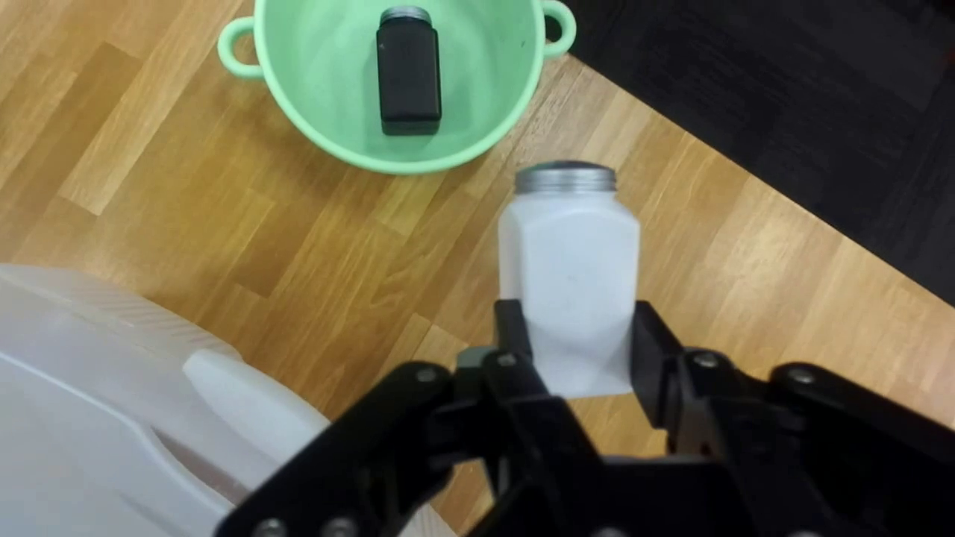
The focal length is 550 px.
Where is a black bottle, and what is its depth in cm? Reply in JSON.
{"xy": [409, 66], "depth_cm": 31.2}
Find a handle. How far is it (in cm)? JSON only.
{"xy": [240, 27], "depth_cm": 29.5}
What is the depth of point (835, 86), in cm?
127.1
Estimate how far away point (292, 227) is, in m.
0.340
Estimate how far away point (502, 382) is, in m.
0.116
